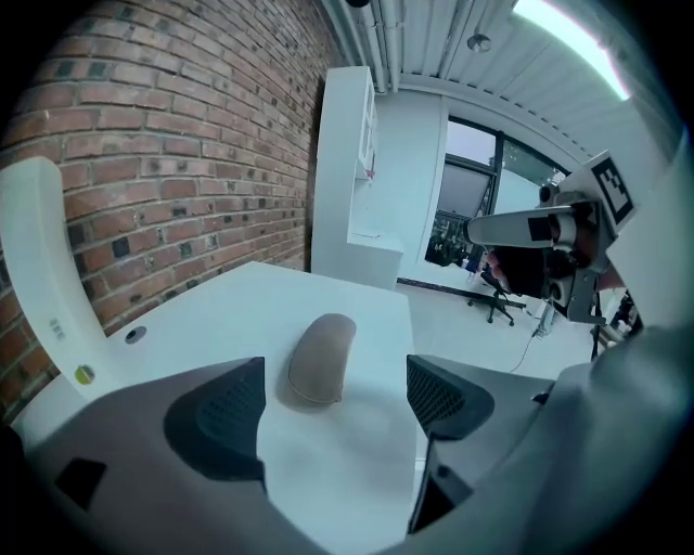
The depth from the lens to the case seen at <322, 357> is 19.8 cm.
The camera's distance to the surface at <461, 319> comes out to 163.6 cm.
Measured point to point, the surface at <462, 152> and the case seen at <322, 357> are 298.5 cm apart.
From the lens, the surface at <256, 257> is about 67.8 cm away.
